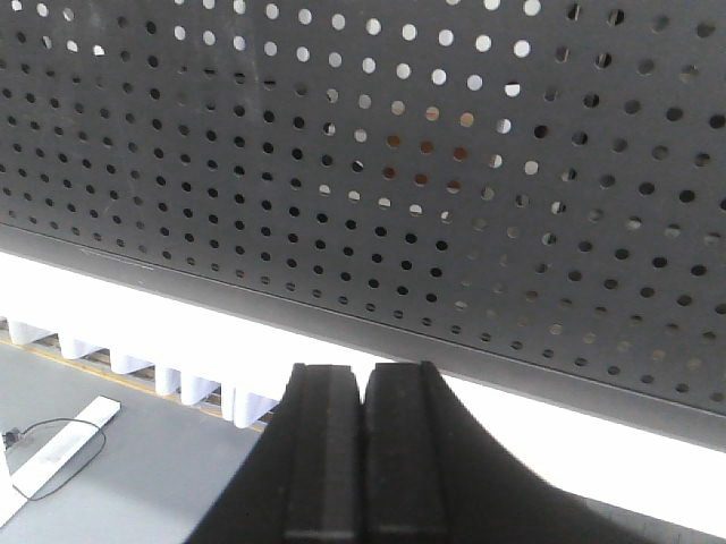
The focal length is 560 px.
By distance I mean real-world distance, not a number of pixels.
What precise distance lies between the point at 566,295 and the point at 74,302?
0.277m

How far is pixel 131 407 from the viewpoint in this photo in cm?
131.0

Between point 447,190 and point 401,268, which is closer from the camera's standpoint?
point 447,190

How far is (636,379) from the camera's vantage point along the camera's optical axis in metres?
0.270

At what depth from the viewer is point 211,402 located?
4.423ft

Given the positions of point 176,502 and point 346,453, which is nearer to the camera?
point 346,453

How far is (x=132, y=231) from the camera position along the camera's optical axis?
0.324 metres

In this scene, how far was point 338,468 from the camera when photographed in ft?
0.256

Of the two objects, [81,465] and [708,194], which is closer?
[708,194]

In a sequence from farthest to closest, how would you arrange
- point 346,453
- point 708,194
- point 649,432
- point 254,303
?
point 254,303
point 649,432
point 708,194
point 346,453

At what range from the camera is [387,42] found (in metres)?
0.237

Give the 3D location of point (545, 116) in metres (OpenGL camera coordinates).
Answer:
(0.076, 0.056, -0.231)

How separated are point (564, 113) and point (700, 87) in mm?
49

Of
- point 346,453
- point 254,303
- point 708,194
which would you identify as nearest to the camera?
point 346,453

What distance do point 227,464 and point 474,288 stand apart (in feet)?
3.538

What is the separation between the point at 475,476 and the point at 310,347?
0.239 m

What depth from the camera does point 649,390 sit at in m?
0.271

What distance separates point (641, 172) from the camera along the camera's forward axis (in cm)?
23.2

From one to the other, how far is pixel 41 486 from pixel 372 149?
1.165 metres

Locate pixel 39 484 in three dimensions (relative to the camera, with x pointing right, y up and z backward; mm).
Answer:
(-625, -451, -1097)

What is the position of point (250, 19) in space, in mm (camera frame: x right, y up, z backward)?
(-49, 104, -252)

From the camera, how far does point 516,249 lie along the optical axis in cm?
25.9

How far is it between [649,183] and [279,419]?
0.202 metres
